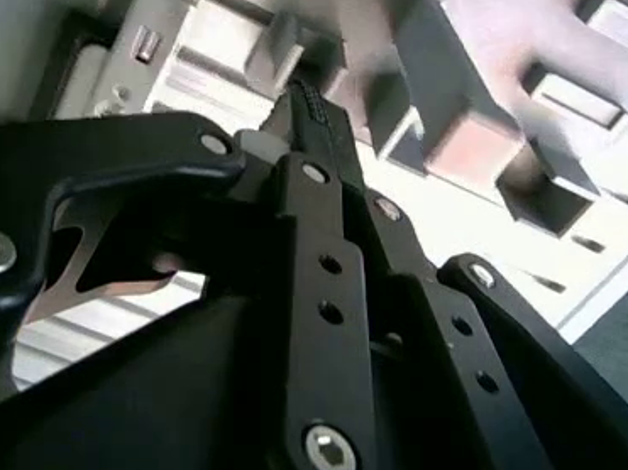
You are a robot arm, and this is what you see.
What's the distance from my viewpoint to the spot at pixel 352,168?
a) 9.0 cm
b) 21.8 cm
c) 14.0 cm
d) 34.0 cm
c
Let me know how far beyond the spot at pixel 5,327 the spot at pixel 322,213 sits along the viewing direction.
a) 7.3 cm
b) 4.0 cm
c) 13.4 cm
b
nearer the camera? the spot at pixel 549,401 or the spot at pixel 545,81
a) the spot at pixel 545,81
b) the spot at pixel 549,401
b
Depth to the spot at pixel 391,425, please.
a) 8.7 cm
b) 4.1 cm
a
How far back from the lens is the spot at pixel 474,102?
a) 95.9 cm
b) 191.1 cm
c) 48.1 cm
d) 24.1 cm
d
